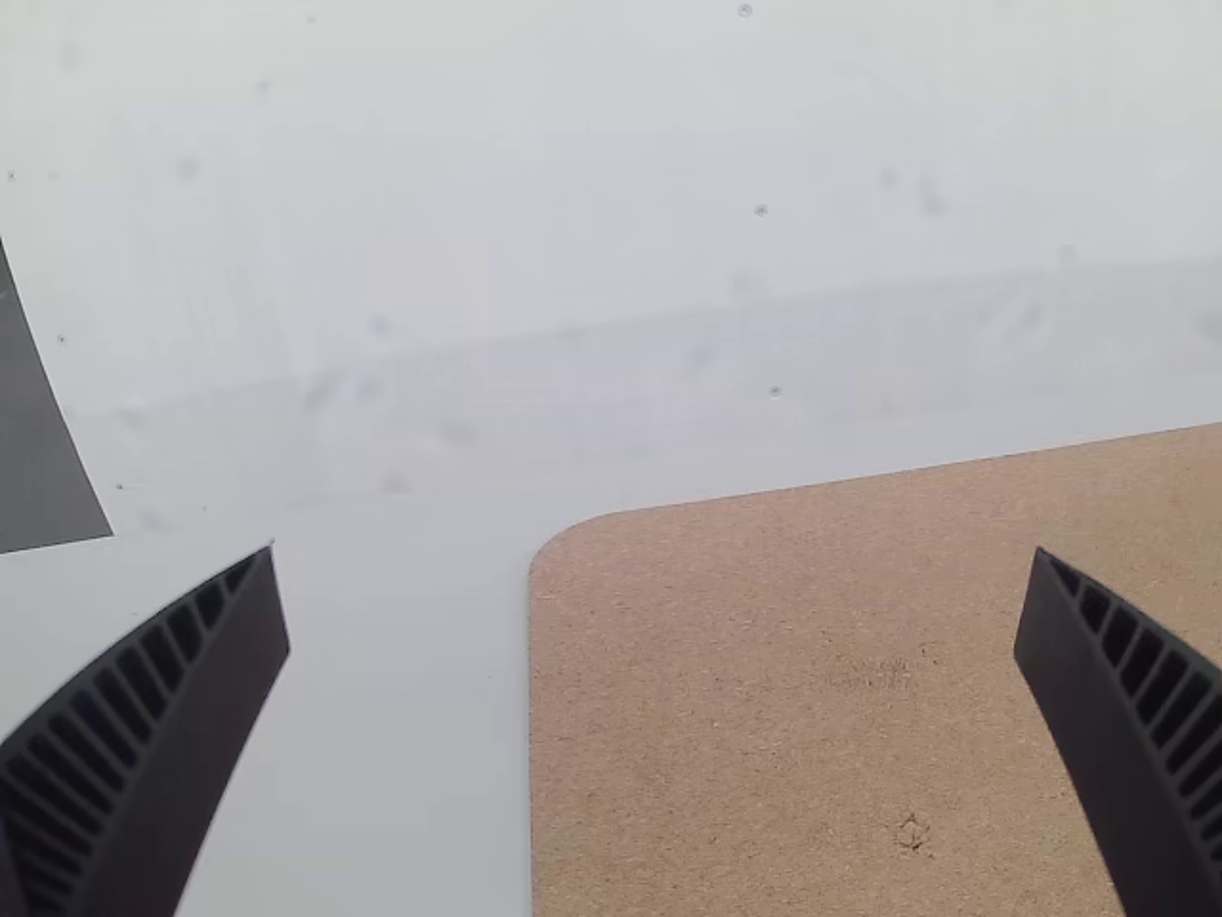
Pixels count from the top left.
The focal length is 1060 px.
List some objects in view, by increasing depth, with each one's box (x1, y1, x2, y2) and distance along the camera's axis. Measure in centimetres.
- brown fiberboard panel: [531, 426, 1222, 917]; 36.2 cm
- dark gray panel: [0, 245, 111, 552]; 79.8 cm

